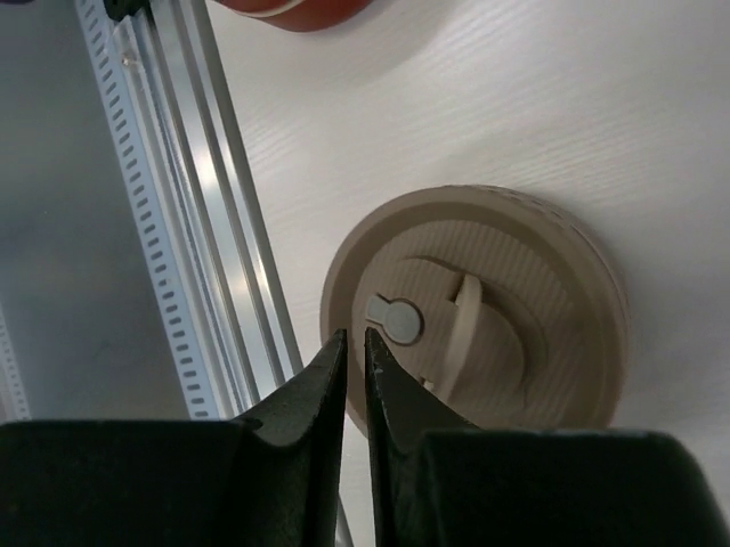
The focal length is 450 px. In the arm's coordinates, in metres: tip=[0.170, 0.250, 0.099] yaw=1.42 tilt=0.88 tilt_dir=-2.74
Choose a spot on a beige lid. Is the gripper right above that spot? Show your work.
Beige lid: at (493, 299)
Going straight down, the gripper lands at: (393, 320)
Error right in the picture ~ 0.037 m
Error up in the picture ~ 0.013 m
Picture right, in the arm's axes = (cos(yaw), sin(yaw)) = (cos(1.42), sin(1.42)) = (0.150, 0.989)
Picture up, in the arm's axes = (-sin(yaw), cos(yaw)) = (-0.989, 0.150)
Move = error right * picture right + error up * picture up = 0.037 * (0.150, 0.989) + 0.013 * (-0.989, 0.150) = (-0.007, 0.039) m
New position = tip + move = (0.170, 0.250) + (-0.007, 0.039) = (0.163, 0.289) m
Distance to move = sqrt((-0.007)**2 + 0.039**2) = 0.040 m
Lined up (within 0.02 m)? 0.040 >= 0.02, so no
